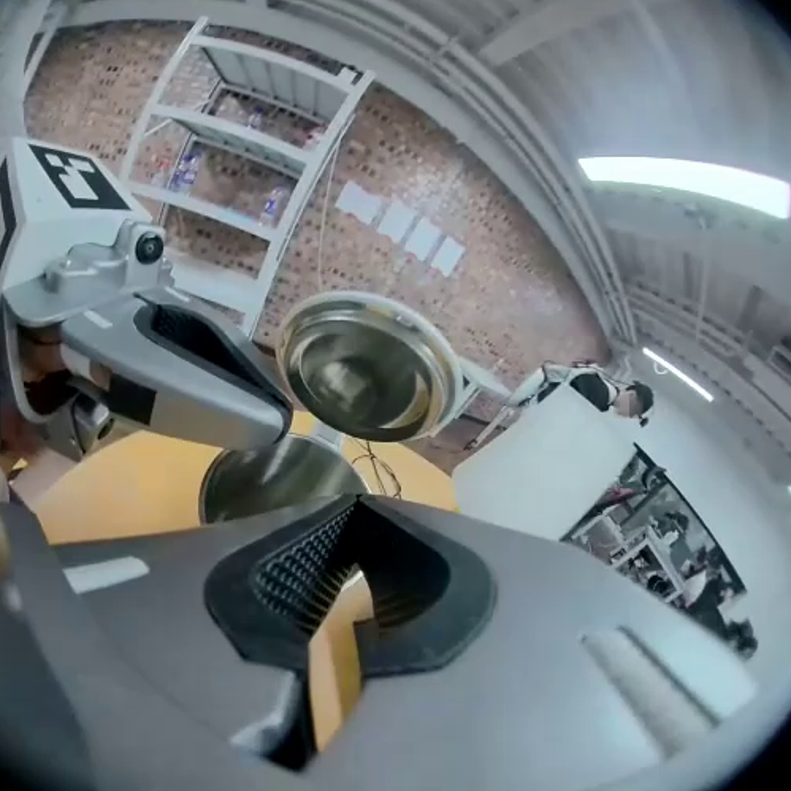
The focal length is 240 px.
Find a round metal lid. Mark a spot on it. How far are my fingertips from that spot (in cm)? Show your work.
Where the fingertips would meet: pixel (346, 493), depth ≈ 10.7 cm
Round metal lid: pixel (368, 365), depth ≈ 15.2 cm
Forward = object depth - fingertip depth = 15.2 - 10.7 = 4.5 cm
Right of the fingertips ≈ 1.1 cm
Down from the fingertips ≈ -6.3 cm
Total distance = √(forward² + right² + down²) = √(4.5² + 1.1² + (-6.3)²) = 7.8 cm
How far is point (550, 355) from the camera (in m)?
2.935
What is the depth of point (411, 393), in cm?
15.3
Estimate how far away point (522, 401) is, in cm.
163.8
